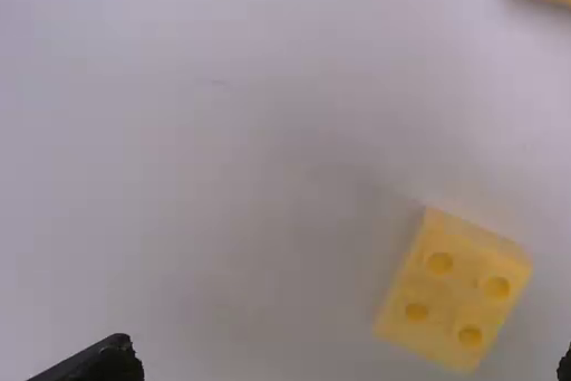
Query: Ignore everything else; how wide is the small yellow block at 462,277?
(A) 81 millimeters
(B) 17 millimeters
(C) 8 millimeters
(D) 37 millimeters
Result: D
